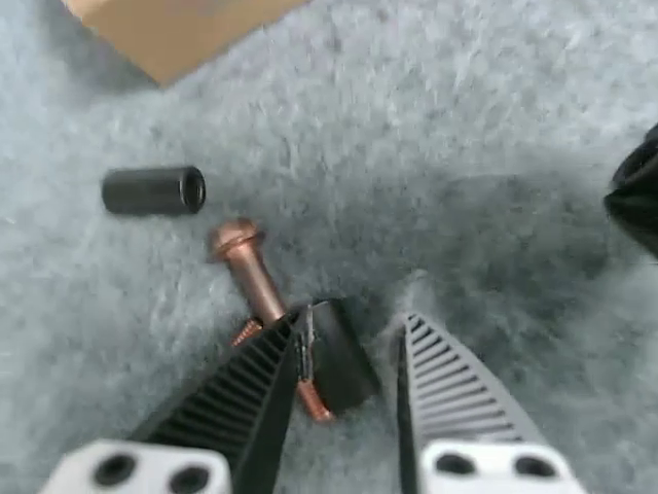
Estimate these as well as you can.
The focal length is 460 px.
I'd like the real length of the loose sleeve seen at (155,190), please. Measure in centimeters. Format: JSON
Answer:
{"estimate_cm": 3.7}
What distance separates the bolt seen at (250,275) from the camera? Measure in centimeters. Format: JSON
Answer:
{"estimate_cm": 16.1}
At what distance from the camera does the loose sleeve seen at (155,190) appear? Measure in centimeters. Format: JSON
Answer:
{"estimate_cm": 16.7}
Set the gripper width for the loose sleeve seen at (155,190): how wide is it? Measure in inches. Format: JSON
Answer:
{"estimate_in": 0.7}
